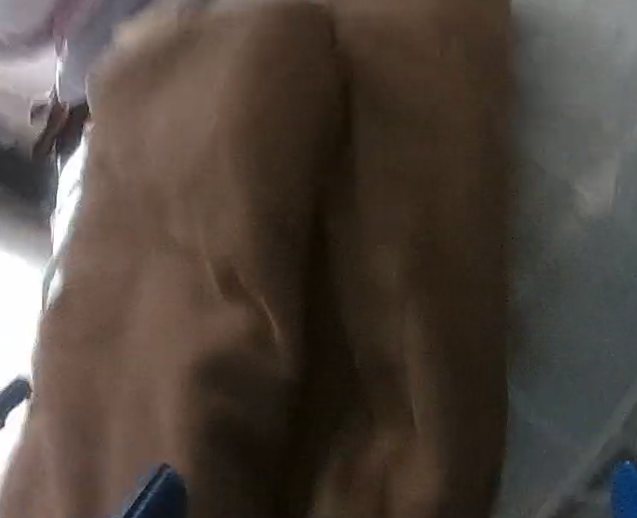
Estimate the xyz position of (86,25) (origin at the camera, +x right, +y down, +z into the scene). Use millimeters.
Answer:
(-469, -469, 901)

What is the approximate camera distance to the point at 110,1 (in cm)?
86.6

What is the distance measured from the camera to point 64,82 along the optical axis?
41.72 inches

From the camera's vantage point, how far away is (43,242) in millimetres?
2253

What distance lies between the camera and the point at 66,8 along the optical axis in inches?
34.03

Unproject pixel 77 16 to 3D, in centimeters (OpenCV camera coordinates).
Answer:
(-48.2, -48.0, 87.7)

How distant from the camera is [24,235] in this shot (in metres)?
2.20

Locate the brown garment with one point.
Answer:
(269,331)

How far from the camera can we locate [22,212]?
2.32 m

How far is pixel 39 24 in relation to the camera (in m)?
0.85

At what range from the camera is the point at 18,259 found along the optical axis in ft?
6.72
